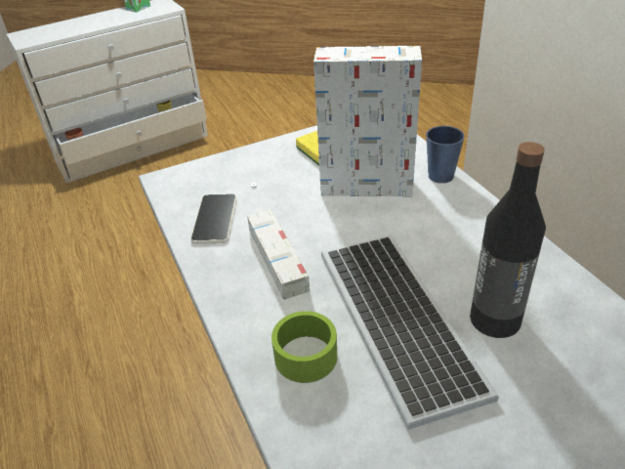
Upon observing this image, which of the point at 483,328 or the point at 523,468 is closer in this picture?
the point at 523,468

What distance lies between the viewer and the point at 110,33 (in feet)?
8.818

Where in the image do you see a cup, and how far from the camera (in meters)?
(441, 153), 1.134 meters

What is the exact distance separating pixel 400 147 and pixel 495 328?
384 millimetres

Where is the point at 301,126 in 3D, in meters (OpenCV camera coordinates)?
(-0.062, -0.594, 3.281)

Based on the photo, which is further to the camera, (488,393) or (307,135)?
(307,135)

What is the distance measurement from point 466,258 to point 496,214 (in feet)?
0.824

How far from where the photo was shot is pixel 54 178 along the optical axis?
300.8cm

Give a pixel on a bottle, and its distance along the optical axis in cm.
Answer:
(510,250), 77.2 cm

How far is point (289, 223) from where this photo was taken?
1113 millimetres

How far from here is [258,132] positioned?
10.684 feet

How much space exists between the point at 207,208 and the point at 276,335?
39.3 centimetres

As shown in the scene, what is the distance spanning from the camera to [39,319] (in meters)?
2.254

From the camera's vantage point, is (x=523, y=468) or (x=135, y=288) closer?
(x=523, y=468)

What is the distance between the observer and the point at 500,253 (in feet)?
2.566

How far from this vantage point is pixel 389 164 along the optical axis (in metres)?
1.113

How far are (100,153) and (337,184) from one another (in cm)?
203.9

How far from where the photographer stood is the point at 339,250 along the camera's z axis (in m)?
1.020

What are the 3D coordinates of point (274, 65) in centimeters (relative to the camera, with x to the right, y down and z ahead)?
(-23.9, -106.9, 378.5)
